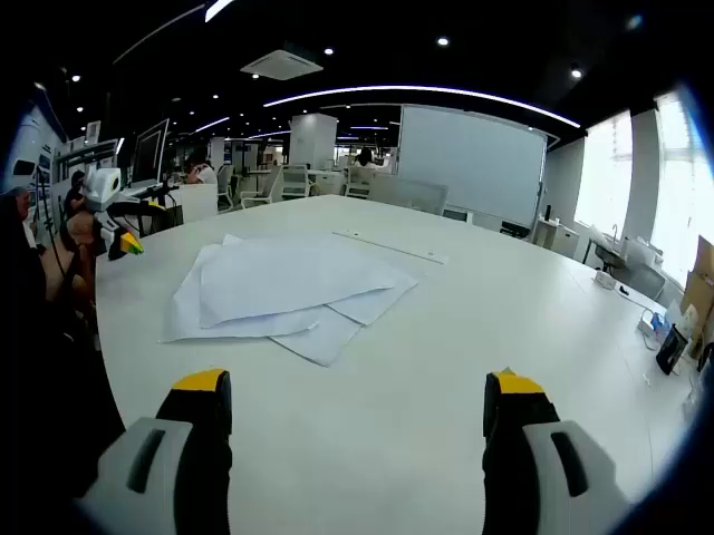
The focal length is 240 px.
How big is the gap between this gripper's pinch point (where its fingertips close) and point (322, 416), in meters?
0.086

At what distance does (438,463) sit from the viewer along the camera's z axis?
0.420ft

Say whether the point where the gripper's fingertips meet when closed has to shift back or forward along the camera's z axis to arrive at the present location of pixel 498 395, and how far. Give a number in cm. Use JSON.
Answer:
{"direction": "back", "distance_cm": 5.2}

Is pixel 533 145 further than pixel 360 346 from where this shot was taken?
Yes

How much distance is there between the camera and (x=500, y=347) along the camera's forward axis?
0.255 metres

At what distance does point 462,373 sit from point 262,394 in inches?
7.91

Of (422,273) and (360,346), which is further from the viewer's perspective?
(422,273)

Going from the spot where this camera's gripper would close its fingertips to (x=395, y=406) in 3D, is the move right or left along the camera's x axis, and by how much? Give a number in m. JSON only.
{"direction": "right", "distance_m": 0.022}

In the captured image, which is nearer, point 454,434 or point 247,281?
point 454,434

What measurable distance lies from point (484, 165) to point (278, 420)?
1.409 meters

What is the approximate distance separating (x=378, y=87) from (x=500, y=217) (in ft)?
12.416

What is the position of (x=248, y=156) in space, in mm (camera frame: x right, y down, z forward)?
(-2697, -2825, 4860)

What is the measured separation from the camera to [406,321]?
11.71 inches

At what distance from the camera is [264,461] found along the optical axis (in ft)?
0.389

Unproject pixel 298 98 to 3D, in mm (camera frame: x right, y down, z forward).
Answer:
(-1264, -3694, 3925)

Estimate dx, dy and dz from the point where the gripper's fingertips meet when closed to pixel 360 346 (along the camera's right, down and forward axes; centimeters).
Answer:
(-0.8, 2.8, 12.2)

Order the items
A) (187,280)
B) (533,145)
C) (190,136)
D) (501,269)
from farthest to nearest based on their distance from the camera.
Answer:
(190,136)
(533,145)
(501,269)
(187,280)

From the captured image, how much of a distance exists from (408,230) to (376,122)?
5.332 metres

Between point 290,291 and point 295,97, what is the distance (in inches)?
207.05

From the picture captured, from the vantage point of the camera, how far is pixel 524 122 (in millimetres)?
3150

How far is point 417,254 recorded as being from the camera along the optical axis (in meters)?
0.525

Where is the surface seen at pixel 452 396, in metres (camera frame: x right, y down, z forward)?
(0.092, 0.122, 0.191)

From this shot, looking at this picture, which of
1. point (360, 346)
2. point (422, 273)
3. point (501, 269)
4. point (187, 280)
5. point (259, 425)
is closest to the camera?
point (259, 425)

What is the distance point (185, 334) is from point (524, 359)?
0.422 meters

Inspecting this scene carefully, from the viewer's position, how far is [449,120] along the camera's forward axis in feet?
3.461

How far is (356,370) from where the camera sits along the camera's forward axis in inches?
8.56

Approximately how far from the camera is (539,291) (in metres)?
0.414
